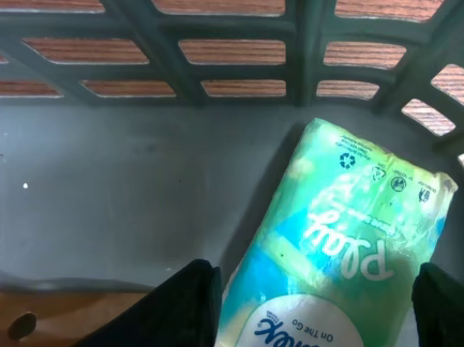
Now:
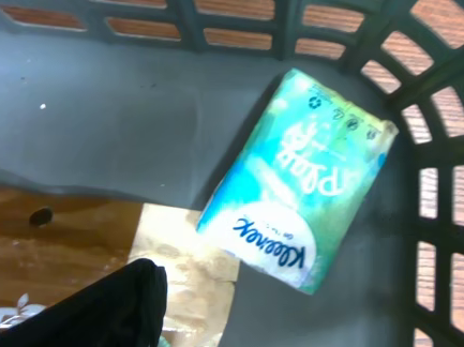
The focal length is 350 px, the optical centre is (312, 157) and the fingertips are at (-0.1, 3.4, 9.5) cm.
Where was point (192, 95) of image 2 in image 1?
[196, 157]
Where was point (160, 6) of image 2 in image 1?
[141, 63]
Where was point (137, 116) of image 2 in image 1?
[133, 187]
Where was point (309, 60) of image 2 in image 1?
[334, 103]
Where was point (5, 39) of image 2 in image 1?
out of view
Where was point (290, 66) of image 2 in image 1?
[312, 116]
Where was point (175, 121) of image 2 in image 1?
[177, 190]
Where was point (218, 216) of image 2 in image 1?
[235, 318]
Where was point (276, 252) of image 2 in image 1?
out of view
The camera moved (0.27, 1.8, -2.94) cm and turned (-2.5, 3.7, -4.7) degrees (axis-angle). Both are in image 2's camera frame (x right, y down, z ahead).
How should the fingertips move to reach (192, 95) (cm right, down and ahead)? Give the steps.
In image 1: (196, 157)
Lens distortion: small
Corrected for the turn = (196, 157) rotated by (2.5, -3.7, 4.7) degrees = (171, 131)
Disparity in y = 131 - 95 = 36 px
Pixels from centre = 131 - 157 = -26 px
Depth = (focal length * move down - pixels from centre * move ahead) / disparity = (350 * 1.8 - (-26) * (-2.94)) / 36 = (630 - 76.44) / 36 = 553.56 / 36 = 15.4 cm
Right of the camera = (x - centre x) * depth / focal length = (192 - 312) * 15.4 / 350 = -5.3 cm
Down from the camera = (y - centre y) * depth / focal length = (95 - 157) * 15.4 / 350 = -2.7 cm
From the fingertips = (right, down, depth) - fingertips = (-5.3, -2.7, 15.4) - (-0.1, 3.4, 9.5) = (-5.2, -6.1, 5.9) cm
If I closed now, would that point be between the fingertips? no
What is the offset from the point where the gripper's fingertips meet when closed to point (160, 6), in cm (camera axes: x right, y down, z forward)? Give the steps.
In image 1: (141, 63)
Lens distortion: small
Corrected for the turn = (141, 63) rotated by (2.5, -3.7, 4.7) degrees = (119, 27)
Disparity in x = 119 - 160 = -41 px
Pixels from centre = 119 - 312 = -193 px
Depth = (focal length * move right - pixels from centre * move ahead) / disparity = (350 * 0.27 - (-193) * (-2.94)) / (-41) = (94.5 - 567.42) / (-41) = -472.92 / (-41) = 11.5 cm
Right of the camera = (x - centre x) * depth / focal length = (160 - 312) * 11.5 / 350 = -5.0 cm
Down from the camera = (y - centre y) * depth / focal length = (6 - 157) * 11.5 / 350 = -5.0 cm
From the fingertips = (right, down, depth) - fingertips = (-5.0, -5.0, 11.5) - (-0.1, 3.4, 9.5) = (-4.9, -8.4, 2.0) cm
If I closed now, would that point be between the fingertips? no
